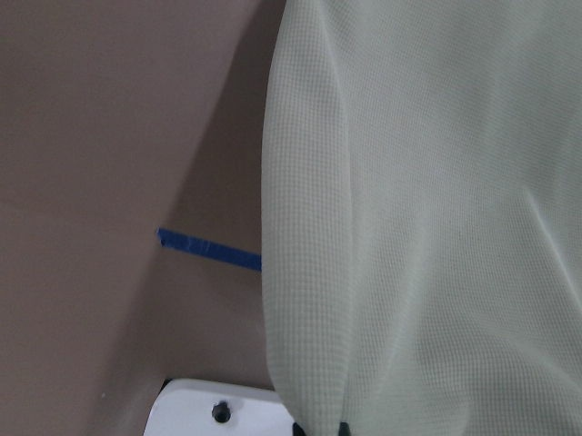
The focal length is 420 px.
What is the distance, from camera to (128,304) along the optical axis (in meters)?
0.254

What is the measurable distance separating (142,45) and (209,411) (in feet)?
0.718

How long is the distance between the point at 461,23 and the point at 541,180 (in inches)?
4.70

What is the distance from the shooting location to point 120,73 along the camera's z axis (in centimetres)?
23.2

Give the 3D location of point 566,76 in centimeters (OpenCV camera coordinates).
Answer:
(19.3, -10.1, 29.6)

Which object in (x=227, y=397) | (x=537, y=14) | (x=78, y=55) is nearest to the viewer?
(x=78, y=55)

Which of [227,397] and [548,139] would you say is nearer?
[227,397]

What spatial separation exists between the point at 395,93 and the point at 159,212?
159mm

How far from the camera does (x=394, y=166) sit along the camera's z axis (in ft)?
0.829

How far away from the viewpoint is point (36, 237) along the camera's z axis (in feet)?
0.772

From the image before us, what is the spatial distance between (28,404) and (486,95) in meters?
0.343

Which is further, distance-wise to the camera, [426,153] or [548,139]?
[548,139]

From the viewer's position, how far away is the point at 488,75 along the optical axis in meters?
0.279

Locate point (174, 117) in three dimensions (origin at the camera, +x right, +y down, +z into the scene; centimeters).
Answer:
(-6.7, -5.9, 24.3)

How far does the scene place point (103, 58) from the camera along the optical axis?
229 millimetres

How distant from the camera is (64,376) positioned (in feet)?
0.821

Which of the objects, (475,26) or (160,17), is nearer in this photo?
(160,17)

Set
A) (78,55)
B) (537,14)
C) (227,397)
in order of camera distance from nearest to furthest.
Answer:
(78,55), (227,397), (537,14)

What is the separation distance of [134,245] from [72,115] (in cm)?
7.9

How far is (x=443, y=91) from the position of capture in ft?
0.888

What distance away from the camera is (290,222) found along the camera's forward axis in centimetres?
15.5

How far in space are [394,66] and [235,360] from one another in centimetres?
21.0

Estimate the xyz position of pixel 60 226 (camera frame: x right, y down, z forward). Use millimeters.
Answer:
(-129, 3, 237)
